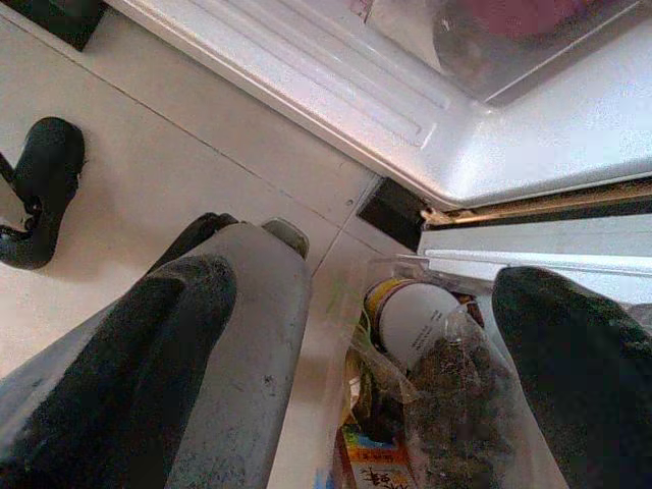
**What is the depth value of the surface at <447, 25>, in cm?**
Looks like 43.5cm.

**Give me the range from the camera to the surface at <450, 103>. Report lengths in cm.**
Roughly 49.9cm.

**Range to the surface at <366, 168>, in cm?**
Approximately 60.1cm.

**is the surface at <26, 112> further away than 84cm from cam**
nope

